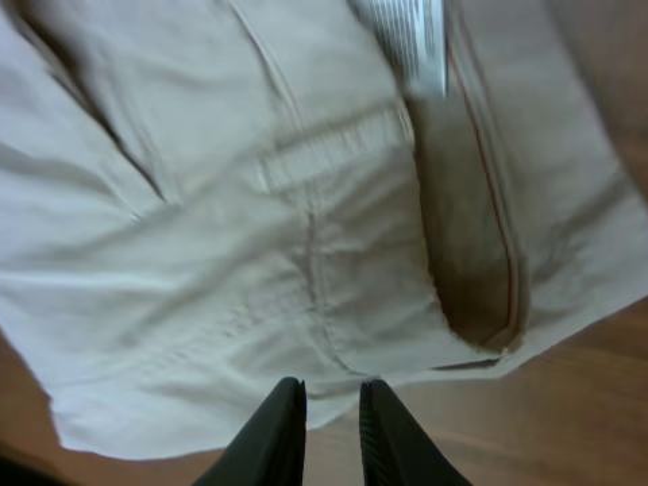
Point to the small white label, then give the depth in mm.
[409, 39], 168 millimeters
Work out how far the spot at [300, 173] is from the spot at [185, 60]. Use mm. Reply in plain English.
The segment joining the spot at [300, 173] and the spot at [185, 60] has a length of 73 millimeters.
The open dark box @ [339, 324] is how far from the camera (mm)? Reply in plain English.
I can't see the open dark box here.
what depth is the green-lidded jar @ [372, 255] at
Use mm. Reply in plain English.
I can't find the green-lidded jar in this picture.
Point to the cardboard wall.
I can't spot any cardboard wall.
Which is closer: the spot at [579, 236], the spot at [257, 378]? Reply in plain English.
Weighing the spot at [579, 236] against the spot at [257, 378] for camera distance, the nearer is the spot at [579, 236].
